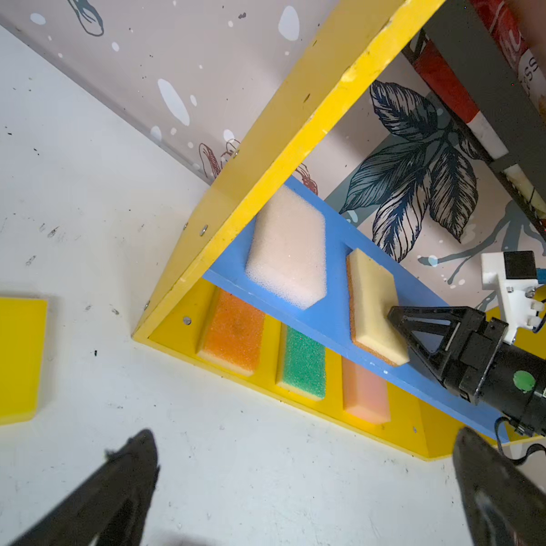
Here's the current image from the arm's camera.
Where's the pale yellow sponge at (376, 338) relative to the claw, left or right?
right
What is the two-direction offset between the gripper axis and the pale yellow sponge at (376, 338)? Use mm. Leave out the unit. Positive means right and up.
77, -112
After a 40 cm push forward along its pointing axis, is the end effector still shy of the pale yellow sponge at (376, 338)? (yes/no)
no
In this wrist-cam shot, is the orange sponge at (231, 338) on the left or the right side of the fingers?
left
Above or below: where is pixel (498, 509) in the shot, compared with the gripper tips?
below
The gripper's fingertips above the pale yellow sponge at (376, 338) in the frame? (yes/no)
no
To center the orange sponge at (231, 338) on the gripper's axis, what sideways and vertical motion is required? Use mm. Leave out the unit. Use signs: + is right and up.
-80, -139
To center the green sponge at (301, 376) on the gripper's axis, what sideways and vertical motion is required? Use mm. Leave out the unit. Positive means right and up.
1, -209
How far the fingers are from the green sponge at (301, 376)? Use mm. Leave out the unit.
313
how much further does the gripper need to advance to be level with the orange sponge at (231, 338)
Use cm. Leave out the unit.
22.0
